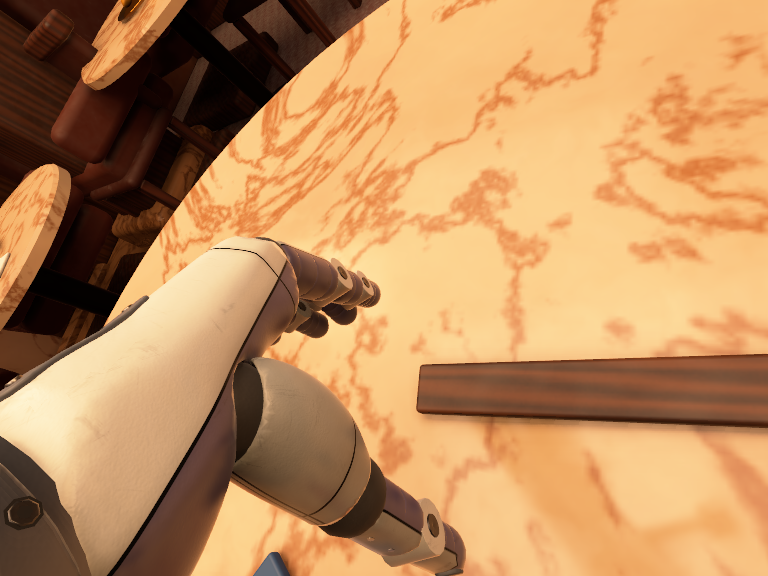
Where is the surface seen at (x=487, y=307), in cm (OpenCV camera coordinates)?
(7.4, 1.4, 30.8)

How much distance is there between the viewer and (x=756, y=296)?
8.81 inches

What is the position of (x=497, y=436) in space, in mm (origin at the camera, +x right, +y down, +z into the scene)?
(71, 92, 269)

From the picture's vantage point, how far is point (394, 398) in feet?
1.054

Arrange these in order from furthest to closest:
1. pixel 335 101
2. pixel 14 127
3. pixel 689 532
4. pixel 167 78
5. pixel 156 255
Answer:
pixel 167 78
pixel 14 127
pixel 156 255
pixel 335 101
pixel 689 532

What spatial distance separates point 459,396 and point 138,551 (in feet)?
0.780

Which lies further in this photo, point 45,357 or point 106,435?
point 45,357

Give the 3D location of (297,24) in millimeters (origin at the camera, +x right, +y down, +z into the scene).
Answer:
(-528, -1608, 2640)

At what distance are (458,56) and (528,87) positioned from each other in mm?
104

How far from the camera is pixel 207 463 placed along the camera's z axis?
7.6 cm

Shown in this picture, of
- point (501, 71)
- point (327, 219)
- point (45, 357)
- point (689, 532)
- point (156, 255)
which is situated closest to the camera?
point (689, 532)

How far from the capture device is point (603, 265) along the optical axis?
27.4 centimetres

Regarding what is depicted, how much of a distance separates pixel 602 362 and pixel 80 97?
2.152 m

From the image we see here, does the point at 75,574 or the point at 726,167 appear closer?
the point at 75,574

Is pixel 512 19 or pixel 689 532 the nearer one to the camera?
pixel 689 532

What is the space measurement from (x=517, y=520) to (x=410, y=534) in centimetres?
14.7

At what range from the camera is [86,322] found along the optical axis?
261.9 cm

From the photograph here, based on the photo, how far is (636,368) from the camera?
23.3 centimetres

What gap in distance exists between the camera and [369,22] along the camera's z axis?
0.563 m

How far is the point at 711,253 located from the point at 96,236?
210.2cm

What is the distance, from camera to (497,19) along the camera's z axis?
1.389 ft

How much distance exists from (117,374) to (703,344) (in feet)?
0.868

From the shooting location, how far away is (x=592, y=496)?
230mm
